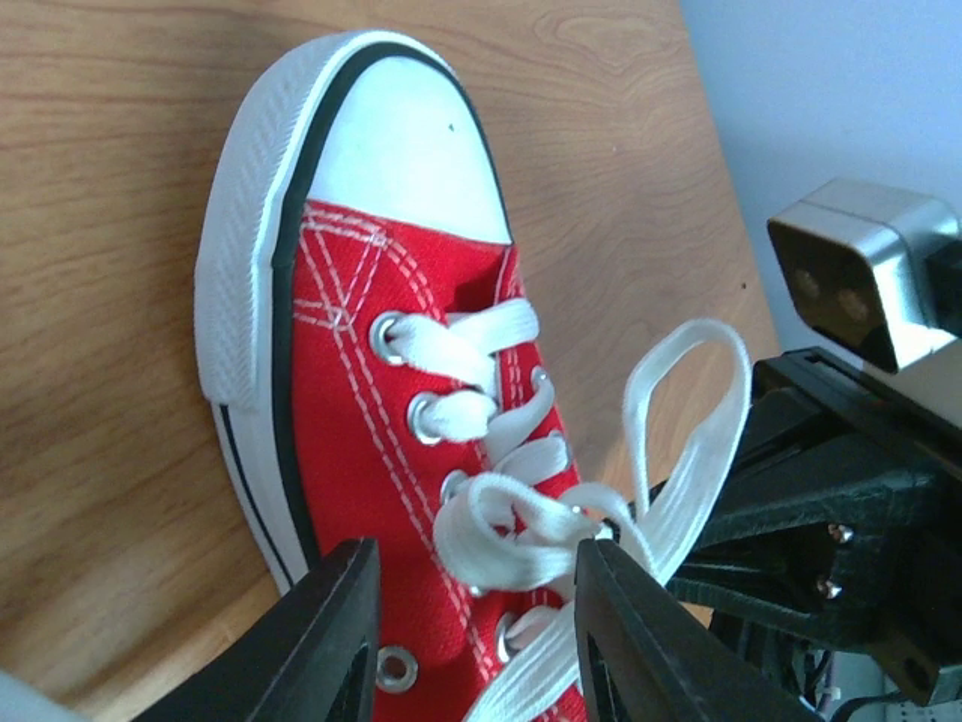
Relative to my fingertips, how far to the side is the shoe at <376, 382> in millimeters? Roughly is fine.
=> 19 mm left
By how much should the gripper move forward to bring its tips level with the shoe at <376, 382> in millimeters? Roughly is fine.
=> 23 mm
